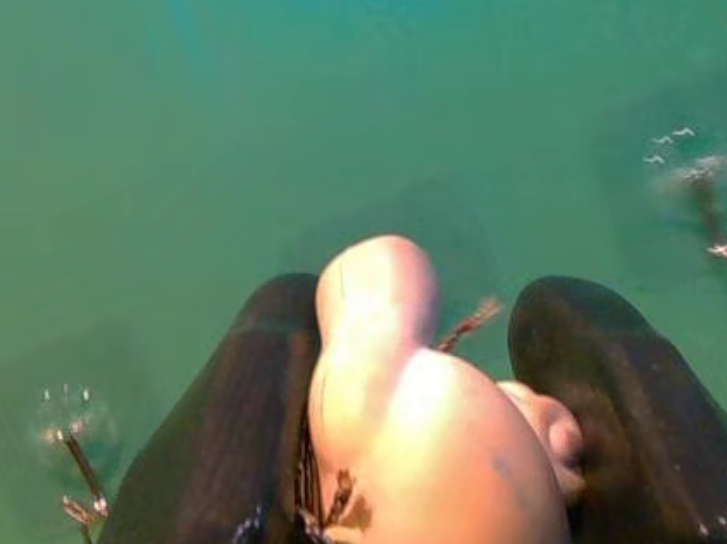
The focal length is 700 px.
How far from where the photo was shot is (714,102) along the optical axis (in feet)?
0.671

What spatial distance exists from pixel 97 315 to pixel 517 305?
0.154 m

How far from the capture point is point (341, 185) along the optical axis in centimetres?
20.7

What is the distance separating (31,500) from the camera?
21.9cm

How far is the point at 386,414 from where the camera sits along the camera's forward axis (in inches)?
2.52

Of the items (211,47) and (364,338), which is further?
(211,47)

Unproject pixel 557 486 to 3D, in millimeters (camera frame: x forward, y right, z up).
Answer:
(68, 19, -21)

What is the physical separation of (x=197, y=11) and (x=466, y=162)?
0.089 m

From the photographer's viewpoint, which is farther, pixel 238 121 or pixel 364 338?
pixel 238 121

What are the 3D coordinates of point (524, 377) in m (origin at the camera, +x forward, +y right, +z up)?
(0.092, 0.021, -0.014)

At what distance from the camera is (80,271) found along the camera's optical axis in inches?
8.24

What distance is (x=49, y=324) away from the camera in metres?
0.211

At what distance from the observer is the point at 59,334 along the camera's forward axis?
0.212 m

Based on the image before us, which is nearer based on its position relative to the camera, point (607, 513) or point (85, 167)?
point (607, 513)

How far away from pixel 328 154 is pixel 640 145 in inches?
3.66

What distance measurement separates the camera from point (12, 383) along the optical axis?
0.702 feet

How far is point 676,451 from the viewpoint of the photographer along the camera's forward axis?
0.061 metres

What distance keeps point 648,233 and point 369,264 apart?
15.6 centimetres

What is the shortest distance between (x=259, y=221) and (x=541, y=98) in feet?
0.299

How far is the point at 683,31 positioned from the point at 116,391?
0.200 metres

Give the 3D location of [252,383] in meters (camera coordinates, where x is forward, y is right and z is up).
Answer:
(0.068, -0.011, -0.011)
